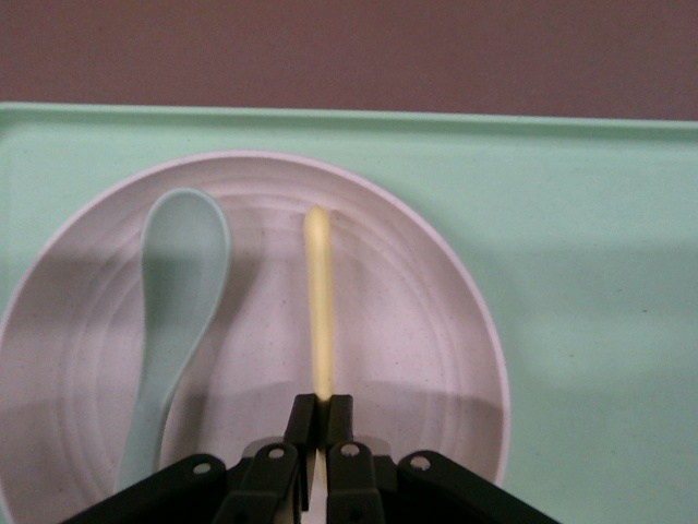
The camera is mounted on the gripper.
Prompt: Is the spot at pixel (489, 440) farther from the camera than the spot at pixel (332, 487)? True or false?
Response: True.

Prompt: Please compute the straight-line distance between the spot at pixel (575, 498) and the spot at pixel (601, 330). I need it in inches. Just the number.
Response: 2.9

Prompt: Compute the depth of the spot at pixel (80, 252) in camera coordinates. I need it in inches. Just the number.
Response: 6.7

